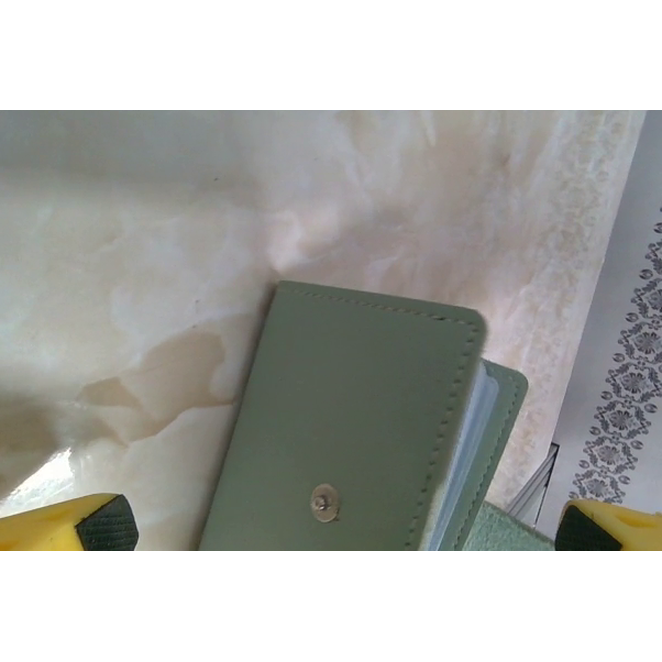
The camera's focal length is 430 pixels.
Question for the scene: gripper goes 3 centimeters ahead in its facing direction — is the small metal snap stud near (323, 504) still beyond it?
no
